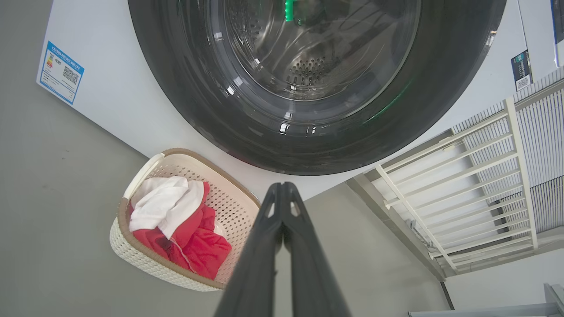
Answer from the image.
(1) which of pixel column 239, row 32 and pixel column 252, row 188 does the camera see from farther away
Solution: Pixel column 252, row 188.
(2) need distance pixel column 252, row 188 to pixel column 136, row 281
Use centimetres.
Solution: Around 30.0cm.
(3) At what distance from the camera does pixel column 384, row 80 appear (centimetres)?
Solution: Around 36.7cm.
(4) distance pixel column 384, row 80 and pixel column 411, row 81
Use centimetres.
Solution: Around 4.2cm.
